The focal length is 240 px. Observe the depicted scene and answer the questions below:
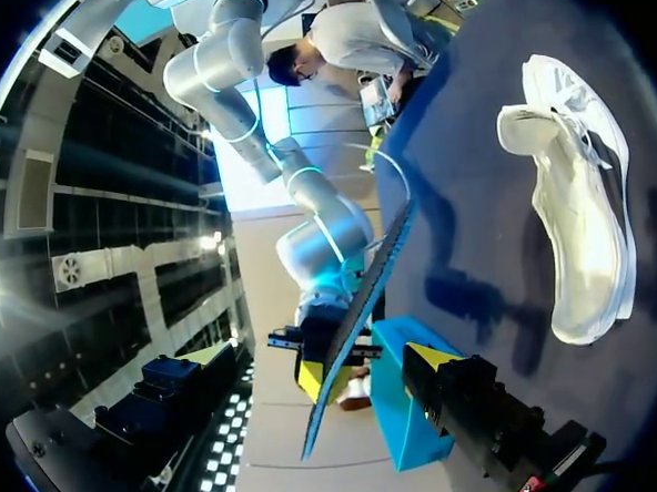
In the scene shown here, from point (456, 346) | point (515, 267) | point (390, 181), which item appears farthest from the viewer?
point (390, 181)

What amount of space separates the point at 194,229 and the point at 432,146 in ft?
18.44

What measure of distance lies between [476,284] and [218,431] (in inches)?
231.83

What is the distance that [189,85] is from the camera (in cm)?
29.0

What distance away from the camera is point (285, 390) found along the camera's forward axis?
216.1cm

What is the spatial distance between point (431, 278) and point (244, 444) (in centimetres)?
221.0

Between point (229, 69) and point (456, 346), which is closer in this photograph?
point (229, 69)

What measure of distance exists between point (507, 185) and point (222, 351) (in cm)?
39.9

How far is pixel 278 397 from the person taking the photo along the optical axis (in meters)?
2.09

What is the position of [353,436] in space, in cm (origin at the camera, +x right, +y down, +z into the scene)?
(25.2, 174.6, 163.4)

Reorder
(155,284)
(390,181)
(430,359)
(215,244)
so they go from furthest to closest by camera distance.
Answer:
1. (215,244)
2. (155,284)
3. (390,181)
4. (430,359)

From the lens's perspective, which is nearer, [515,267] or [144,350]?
[515,267]

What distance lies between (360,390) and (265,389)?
1.04 m

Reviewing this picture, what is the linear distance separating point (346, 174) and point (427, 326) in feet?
5.82

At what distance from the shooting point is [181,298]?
14.331ft

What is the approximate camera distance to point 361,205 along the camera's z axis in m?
2.29

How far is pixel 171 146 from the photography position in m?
4.06

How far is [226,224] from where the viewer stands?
6.07 m

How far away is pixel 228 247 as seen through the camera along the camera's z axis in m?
6.07

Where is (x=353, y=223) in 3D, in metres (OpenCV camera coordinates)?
(0.045, -0.041, 0.421)

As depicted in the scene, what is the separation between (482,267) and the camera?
35.9cm

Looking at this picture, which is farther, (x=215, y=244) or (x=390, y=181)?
(x=215, y=244)

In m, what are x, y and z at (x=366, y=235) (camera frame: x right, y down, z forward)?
(0.070, -0.019, 0.425)
